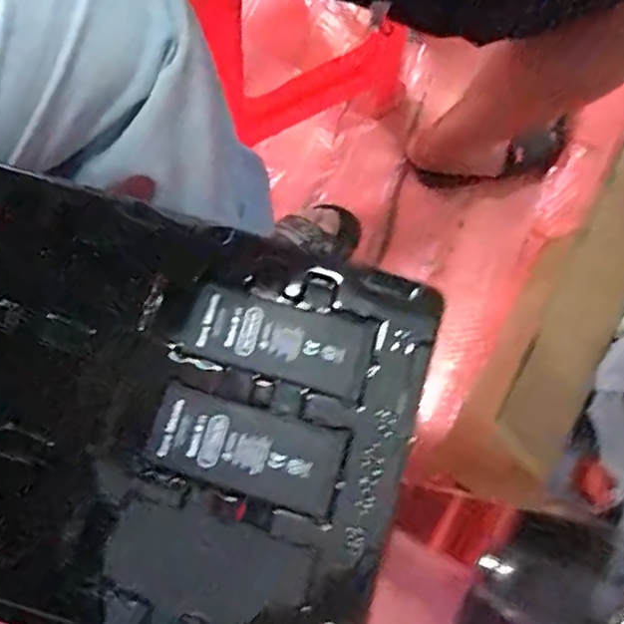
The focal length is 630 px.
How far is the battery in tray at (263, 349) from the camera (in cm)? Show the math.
Opposite edges: (189, 313), (366, 365)
Real size ≈ 10.1 cm
Size in pixels = sqrt((366 - 189)^2 + (365 - 313)^2) = 184 px
Distance = focal length * real size / size in pixels = 630 * 10.1 / 184 = 34.6 cm
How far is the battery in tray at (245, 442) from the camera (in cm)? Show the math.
Opposite edges: (153, 423), (337, 478)
Real size ≈ 10.1 cm
Size in pixels = sqrt((337 - 153)^2 + (478 - 423)^2) = 192 px
Distance = focal length * real size / size in pixels = 630 * 10.1 / 192 = 33.1 cm
